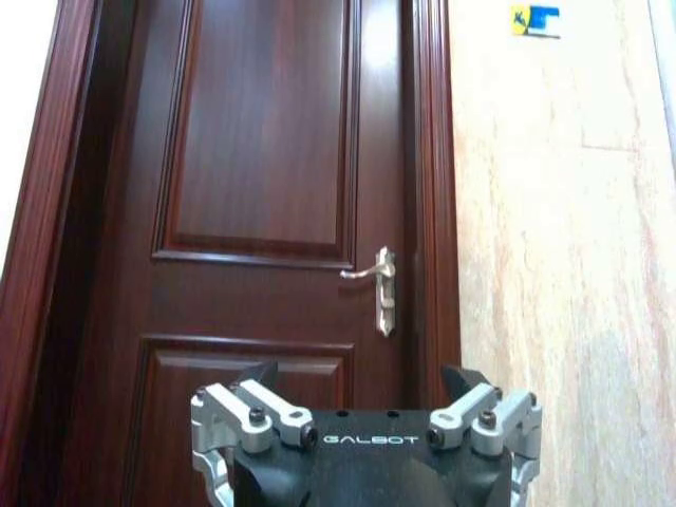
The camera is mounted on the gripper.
Operator: Report the depth value at pixel 169,224. Measure in cm. Just the number.
Robot: 76.2
Operator: Who's farther from the camera here, pixel 597,415 or pixel 315,89?
Robot: pixel 315,89
Operator: How far is pixel 470,301 from me, looking through this camera, in cm? Just the number.
Robot: 66.8
Operator: Quick one: depth of pixel 635,470, in cm? Just the number.
Robot: 62.2
Operator: How far is pixel 169,224 located from pixel 315,89, in cm? Just the number.
Robot: 41.9
Operator: How far does the camera sit from pixel 220,293, in cm? Just the number.
Robot: 73.8
Operator: Compute the depth of pixel 37,379 in camera coordinates. Measure in cm. Just the number.
Robot: 59.6
